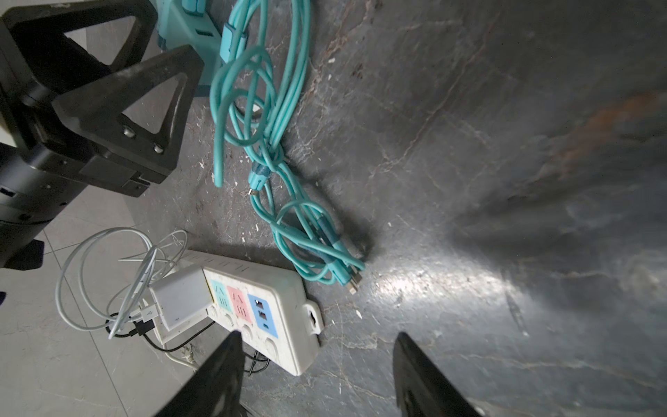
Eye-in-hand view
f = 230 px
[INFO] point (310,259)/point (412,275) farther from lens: point (310,259)
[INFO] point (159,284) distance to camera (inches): 9.9
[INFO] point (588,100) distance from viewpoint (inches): 2.8
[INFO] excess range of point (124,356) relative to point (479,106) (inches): 22.9
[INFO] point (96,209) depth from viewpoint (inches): 27.6
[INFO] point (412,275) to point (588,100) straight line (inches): 3.7
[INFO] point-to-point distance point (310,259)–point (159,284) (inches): 7.1
